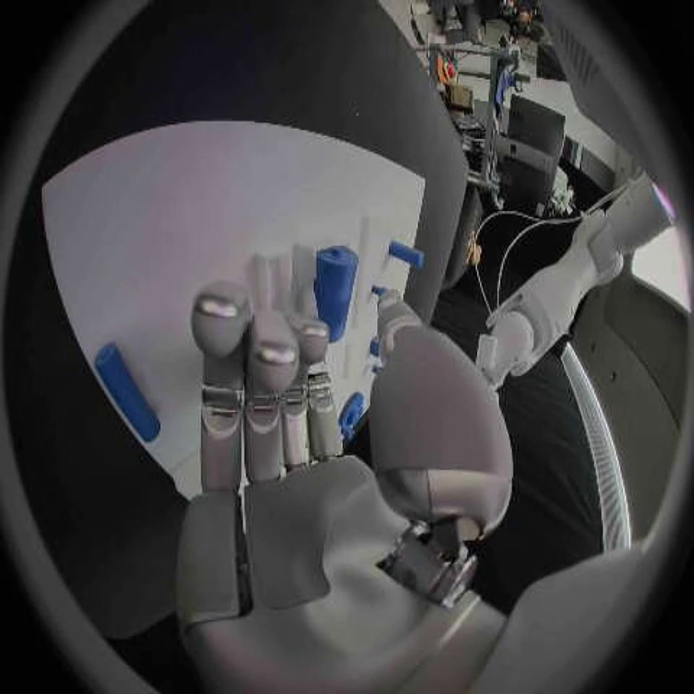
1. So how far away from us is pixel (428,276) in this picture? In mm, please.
445
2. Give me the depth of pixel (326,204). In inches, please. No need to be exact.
5
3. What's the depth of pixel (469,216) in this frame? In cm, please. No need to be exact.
107
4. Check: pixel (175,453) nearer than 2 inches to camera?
Nope
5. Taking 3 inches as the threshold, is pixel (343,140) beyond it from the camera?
Yep
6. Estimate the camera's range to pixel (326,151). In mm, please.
115
